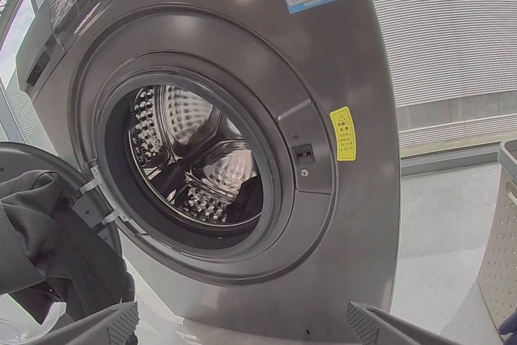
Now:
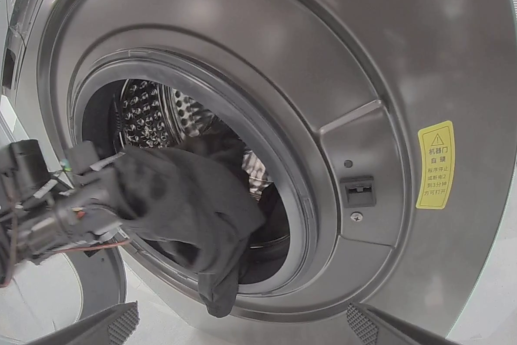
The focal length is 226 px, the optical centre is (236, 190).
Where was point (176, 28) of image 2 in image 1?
[195, 56]
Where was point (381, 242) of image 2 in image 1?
[323, 191]
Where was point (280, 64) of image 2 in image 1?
[255, 80]
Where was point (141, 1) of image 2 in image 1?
[173, 36]
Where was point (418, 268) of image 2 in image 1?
[352, 209]
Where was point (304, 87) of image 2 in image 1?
[268, 93]
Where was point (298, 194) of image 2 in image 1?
[266, 159]
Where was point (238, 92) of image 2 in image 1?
[231, 96]
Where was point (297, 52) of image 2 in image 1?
[264, 74]
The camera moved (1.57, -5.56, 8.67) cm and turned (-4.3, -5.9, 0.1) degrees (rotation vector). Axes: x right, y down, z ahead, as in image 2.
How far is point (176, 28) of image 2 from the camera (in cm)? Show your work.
In image 1: (195, 56)
Lens distortion: too large to triangulate
Depth ≈ 12.2 cm
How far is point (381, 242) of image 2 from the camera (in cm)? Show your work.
In image 1: (323, 191)
Lens distortion: too large to triangulate
Depth ≈ 14.6 cm
